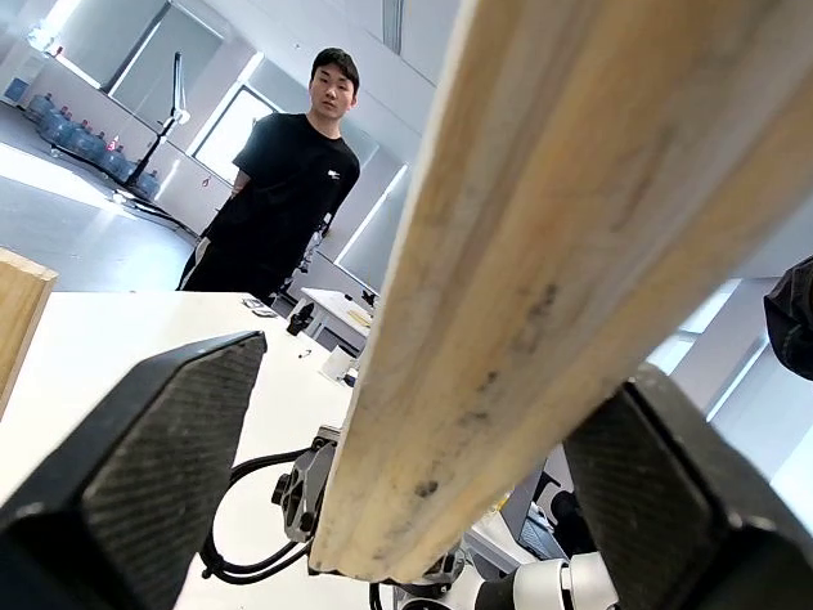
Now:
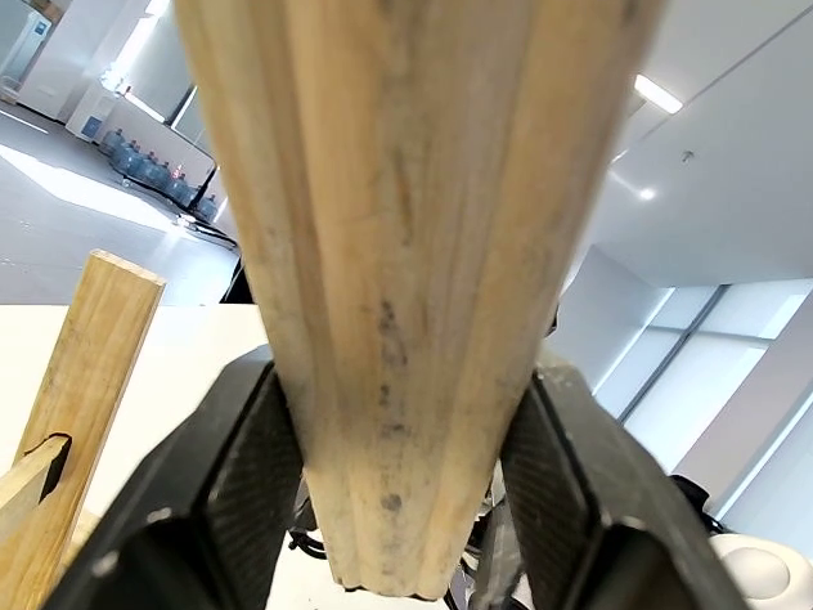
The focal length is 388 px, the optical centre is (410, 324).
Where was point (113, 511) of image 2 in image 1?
on the gripper
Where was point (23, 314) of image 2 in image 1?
out of view
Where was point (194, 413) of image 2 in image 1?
on the gripper
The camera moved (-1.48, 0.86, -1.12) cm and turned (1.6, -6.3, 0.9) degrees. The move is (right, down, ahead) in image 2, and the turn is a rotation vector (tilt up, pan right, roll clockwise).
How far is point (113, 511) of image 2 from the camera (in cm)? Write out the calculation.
In image 1: it moves with the camera, so can't triangulate
Depth ≈ 5.4 cm
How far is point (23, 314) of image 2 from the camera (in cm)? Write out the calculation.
In image 1: out of view, so can't triangulate
Depth ≈ 48.8 cm
